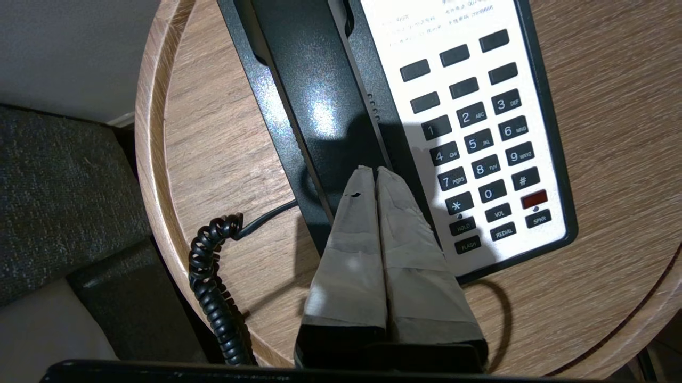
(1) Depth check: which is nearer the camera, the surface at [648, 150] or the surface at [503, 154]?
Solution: surface at [503, 154]
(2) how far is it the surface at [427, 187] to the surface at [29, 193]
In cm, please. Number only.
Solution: 53
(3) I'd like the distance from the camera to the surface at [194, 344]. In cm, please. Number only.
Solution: 73
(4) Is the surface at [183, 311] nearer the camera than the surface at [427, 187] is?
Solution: no
